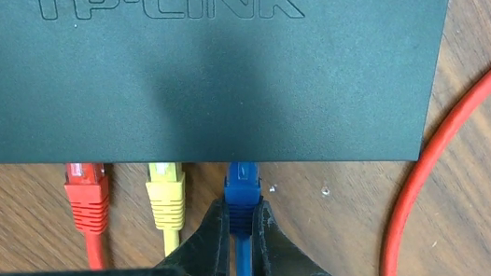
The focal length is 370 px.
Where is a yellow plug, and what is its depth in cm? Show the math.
Pixel: (165, 186)
Endpoints: (152, 209), (184, 209)
Apparent size = 184 − 152 = 32 px
Actual size ≈ 1.2 cm
Distance from the camera = focal length × actual size ÷ apparent size = 370 × 1.2 ÷ 32 = 13.9 cm
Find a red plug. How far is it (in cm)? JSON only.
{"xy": [86, 186], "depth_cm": 13.1}
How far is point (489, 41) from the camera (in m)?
0.129
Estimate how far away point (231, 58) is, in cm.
10.0
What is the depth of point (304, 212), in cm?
15.6
